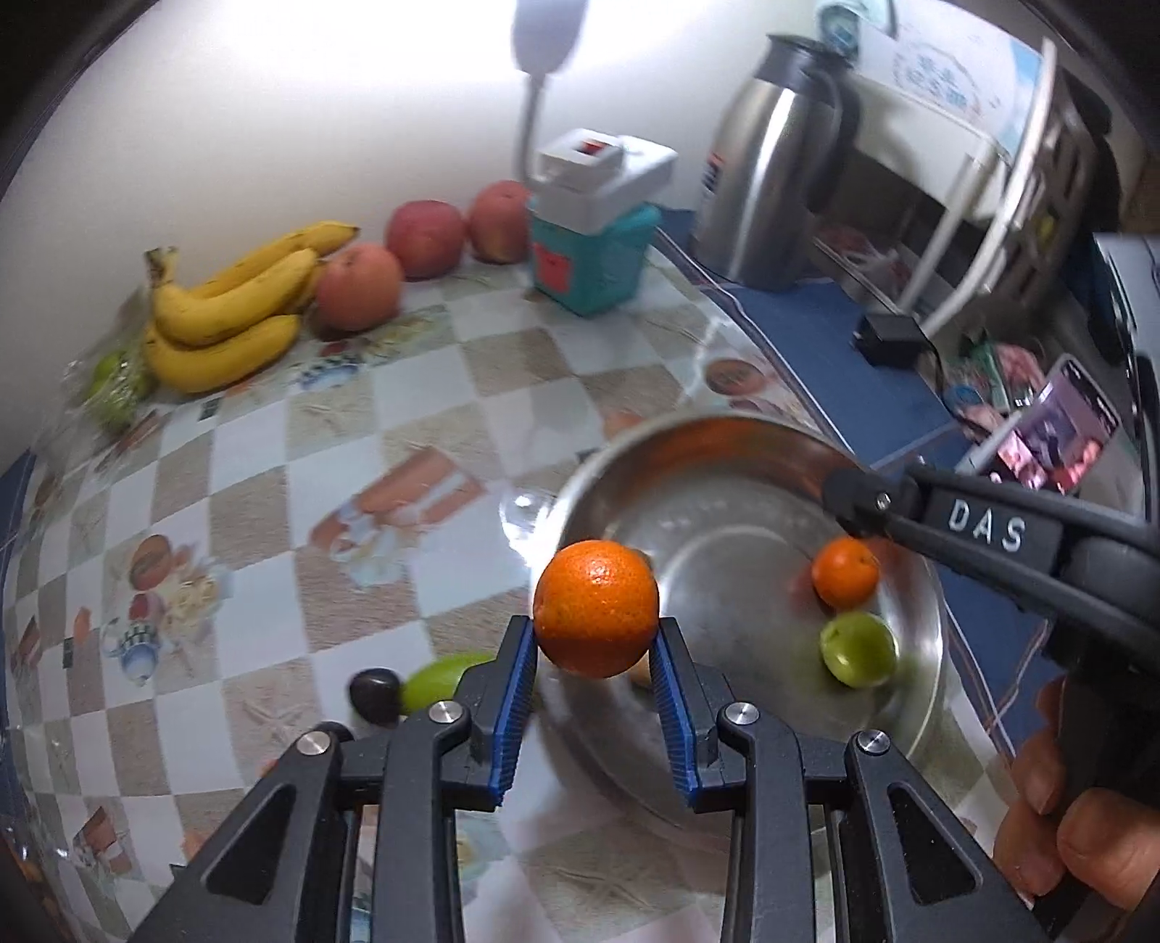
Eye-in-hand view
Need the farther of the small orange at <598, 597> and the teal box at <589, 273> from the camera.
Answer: The teal box
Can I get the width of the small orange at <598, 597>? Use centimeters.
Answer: About 3.1 cm
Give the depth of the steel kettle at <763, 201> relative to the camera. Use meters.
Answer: About 0.310 m
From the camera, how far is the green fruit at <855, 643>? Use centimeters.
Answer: About 18.6 cm
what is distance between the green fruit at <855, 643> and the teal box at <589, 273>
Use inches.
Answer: About 11.4 in
